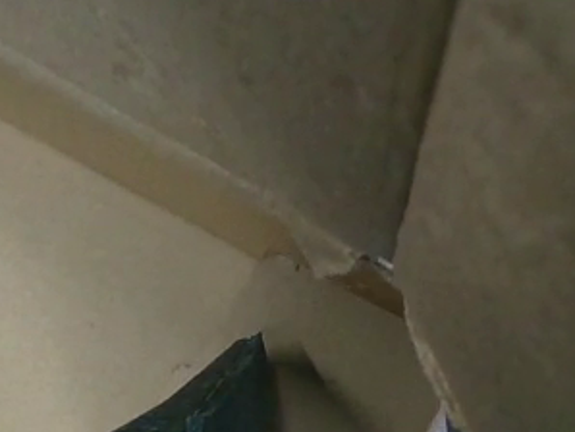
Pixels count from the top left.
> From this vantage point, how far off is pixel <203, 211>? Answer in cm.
~20.0 cm
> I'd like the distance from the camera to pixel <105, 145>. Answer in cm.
~20.2 cm
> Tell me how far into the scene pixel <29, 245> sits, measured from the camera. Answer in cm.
~22.0 cm
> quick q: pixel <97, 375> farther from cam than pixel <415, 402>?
Yep
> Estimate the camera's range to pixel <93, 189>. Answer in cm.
~22.0 cm
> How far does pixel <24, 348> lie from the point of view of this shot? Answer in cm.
~21.4 cm
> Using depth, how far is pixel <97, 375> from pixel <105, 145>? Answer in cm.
~6.1 cm
